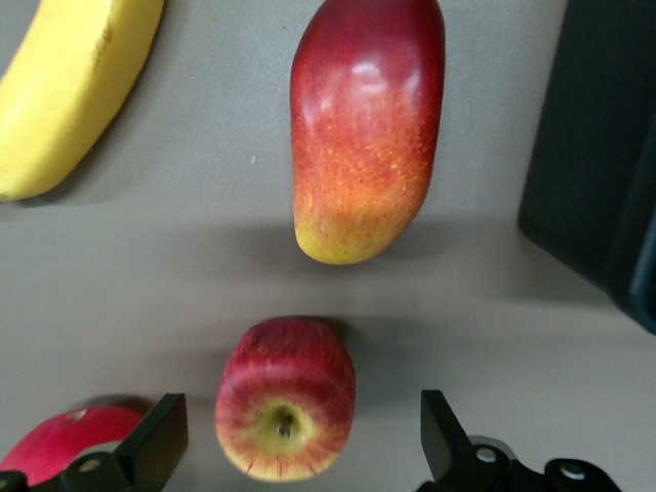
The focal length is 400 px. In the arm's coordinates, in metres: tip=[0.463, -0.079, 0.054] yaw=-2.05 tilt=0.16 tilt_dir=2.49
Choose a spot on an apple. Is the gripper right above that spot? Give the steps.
Apple: at (285, 399)
Going straight down, the gripper lands at: (307, 392)
Error right in the picture ~ -0.009 m
Error up in the picture ~ -0.004 m
Picture right, in the arm's axes = (cos(yaw), sin(yaw)) = (cos(-2.05), sin(-2.05)) = (-0.461, -0.887)
Picture up, in the arm's axes = (-sin(yaw), cos(yaw)) = (0.887, -0.461)
Move = error right * picture right + error up * picture up = -0.009 * (-0.461, -0.887) + (-0.004) * (0.887, -0.461) = (0.001, 0.010) m
New position = tip + move = (0.463, -0.079) + (0.001, 0.010) = (0.464, -0.069) m
Length of the move = sqrt(0.001**2 + 0.010**2) = 0.010 m
Lined up (within 0.02 m)? 0.010 < 0.02, so yes
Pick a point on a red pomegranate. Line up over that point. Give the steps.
Red pomegranate: at (62, 436)
Going straight down, the gripper lands at: (307, 392)
Error right in the picture ~ -0.126 m
Error up in the picture ~ -0.035 m
Picture right, in the arm's axes = (cos(yaw), sin(yaw)) = (cos(-2.05), sin(-2.05)) = (-0.461, -0.887)
Picture up, in the arm's axes = (-sin(yaw), cos(yaw)) = (0.887, -0.461)
Move = error right * picture right + error up * picture up = -0.126 * (-0.461, -0.887) + (-0.035) * (0.887, -0.461) = (0.027, 0.128) m
New position = tip + move = (0.463, -0.079) + (0.027, 0.128) = (0.490, 0.049) m
Length of the move = sqrt(0.027**2 + 0.128**2) = 0.131 m
Lined up before moving (within 0.02 m)? 0.131 >= 0.02, so no
